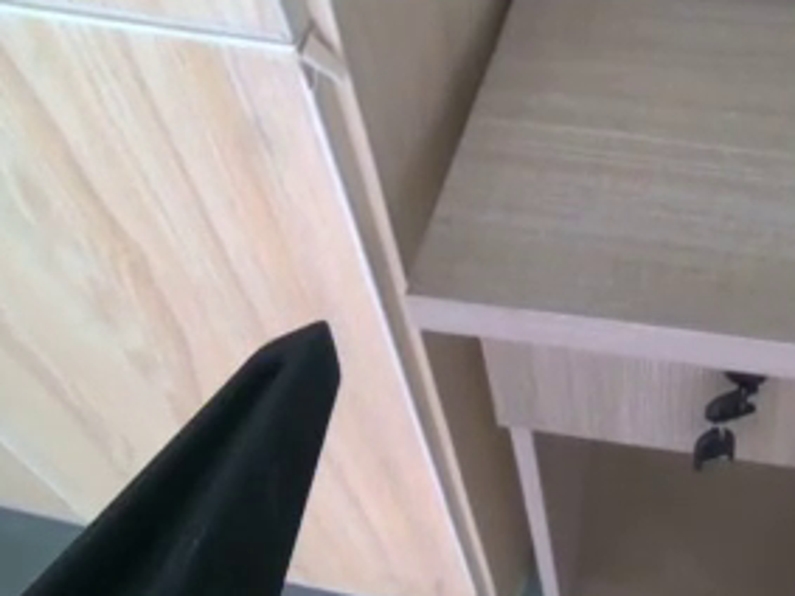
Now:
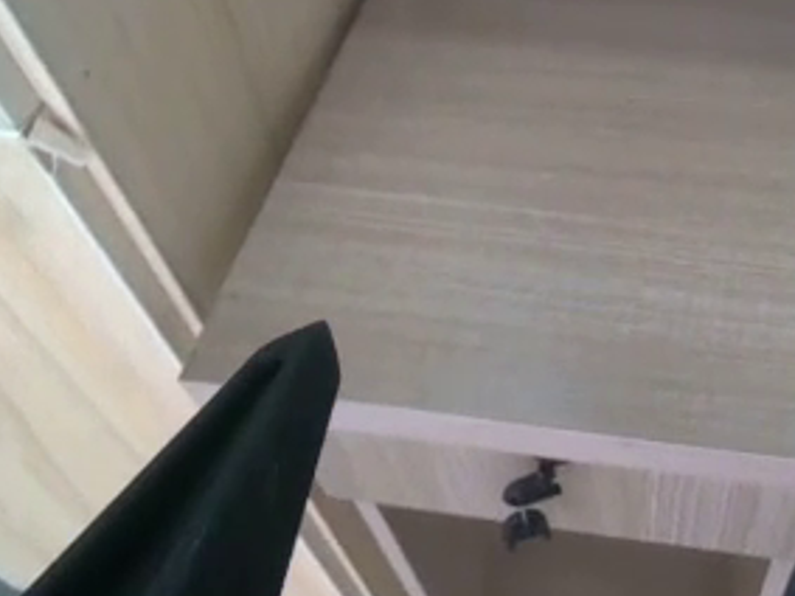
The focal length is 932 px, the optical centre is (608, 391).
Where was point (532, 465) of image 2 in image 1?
[730, 383]
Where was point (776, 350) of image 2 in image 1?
out of view
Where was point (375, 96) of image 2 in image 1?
[553, 40]
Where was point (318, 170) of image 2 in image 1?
[510, 106]
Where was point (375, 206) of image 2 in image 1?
[569, 140]
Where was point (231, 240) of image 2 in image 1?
[425, 172]
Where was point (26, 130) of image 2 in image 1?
[301, 45]
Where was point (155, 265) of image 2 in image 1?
[372, 189]
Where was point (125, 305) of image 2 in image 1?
[341, 227]
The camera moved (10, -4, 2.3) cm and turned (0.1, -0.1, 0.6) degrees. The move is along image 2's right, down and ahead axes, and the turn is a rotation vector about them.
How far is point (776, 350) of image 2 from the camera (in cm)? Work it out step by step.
Same point in image 1: out of view, so can't triangulate
Estimated depth ≈ 43.6 cm
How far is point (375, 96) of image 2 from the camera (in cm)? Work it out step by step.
Same point in image 1: (553, 40)
Lens distortion: small
Corrected for the turn = (553, 40) rotated by (-0.1, 0.1, -0.6) degrees = (551, 42)
Shift in x = 551 - 375 = 176 px
Pixels from centre = 551 - 608 = -57 px
Depth = (focal length · move right - pixels from centre · move ahead) / shift = (932 · 10 - (-57) · 2.3) / 176 = (9320 - (-131.1)) / 176 = 9451.1 / 176 = 53.7 cm
